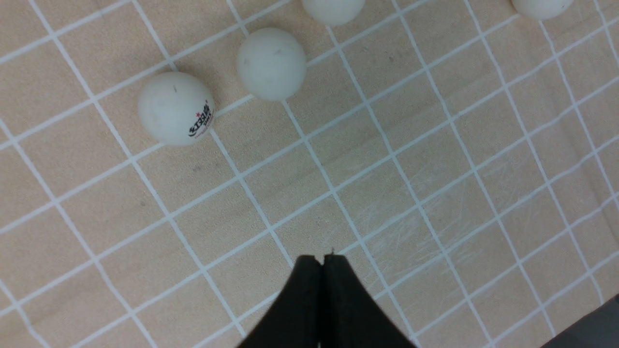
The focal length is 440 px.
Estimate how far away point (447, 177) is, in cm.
30.3
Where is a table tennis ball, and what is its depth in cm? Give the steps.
Location: (272, 63)
Opposite edges: (263, 99), (280, 29)
Size in the image = √((280 − 263)² + (99 − 29)²) = 72 px
Physical size ≈ 3.8 cm
Distance = focal length × physical size ÷ size in the image = 440 × 3.8 ÷ 72 = 23.2 cm
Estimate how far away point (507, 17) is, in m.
0.305
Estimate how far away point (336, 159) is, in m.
0.284
